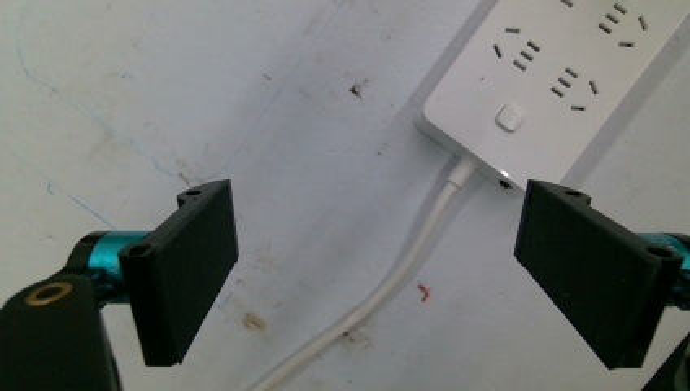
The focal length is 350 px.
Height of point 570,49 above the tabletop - 2.9 centimeters
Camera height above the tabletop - 22.7 centimeters
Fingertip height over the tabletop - 11.3 centimeters
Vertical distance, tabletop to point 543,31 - 2.8 centimeters
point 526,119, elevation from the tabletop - 2.9 centimeters
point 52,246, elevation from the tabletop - 0.0 centimeters
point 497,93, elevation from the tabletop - 2.9 centimeters
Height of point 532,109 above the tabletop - 2.9 centimeters
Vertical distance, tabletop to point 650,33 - 2.8 centimeters
